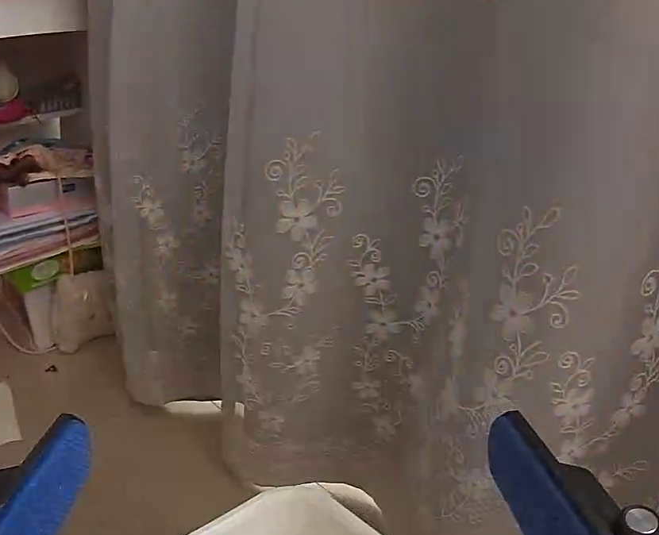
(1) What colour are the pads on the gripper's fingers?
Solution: Blue
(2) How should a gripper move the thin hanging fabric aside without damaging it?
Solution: Pinch it gently by an edge and slide it slowly sideways, without tugging on the stitching.
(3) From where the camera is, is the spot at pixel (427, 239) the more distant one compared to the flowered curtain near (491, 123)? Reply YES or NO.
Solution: YES.
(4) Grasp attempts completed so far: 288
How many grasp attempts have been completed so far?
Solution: 288 grasp attempts
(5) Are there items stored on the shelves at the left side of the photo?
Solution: Yes, there are
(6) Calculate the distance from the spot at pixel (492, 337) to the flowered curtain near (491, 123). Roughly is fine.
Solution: 0.17 meters.
